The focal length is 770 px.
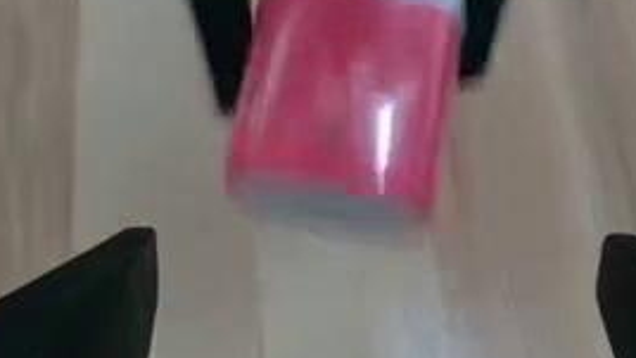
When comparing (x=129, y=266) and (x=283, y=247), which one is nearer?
(x=129, y=266)

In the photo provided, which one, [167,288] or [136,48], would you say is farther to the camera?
[136,48]

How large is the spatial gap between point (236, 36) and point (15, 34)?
11.3cm

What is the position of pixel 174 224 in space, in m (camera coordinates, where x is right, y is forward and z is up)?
(-0.035, 0.188, -0.011)

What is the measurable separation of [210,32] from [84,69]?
0.325ft

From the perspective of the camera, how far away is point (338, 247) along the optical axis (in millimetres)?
191

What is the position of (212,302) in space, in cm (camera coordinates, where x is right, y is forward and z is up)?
(-2.5, 18.3, -2.9)

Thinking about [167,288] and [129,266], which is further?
[167,288]

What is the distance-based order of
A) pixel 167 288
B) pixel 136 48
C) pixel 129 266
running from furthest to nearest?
pixel 136 48 → pixel 167 288 → pixel 129 266

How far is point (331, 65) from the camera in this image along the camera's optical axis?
0.099 meters

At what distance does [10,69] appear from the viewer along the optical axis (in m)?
0.197

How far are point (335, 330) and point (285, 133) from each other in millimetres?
96

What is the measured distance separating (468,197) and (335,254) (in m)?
0.038

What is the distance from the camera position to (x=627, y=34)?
0.732 feet

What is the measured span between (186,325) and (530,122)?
10.5 cm

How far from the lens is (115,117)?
196 millimetres

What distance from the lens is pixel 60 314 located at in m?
0.078

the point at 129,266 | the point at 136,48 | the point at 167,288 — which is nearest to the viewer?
the point at 129,266

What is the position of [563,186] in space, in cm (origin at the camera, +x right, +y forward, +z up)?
(6.4, 20.4, -0.2)

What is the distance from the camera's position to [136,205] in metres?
0.189

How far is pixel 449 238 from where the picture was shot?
19.5 cm

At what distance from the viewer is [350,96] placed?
98 millimetres

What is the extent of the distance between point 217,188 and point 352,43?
0.100 metres
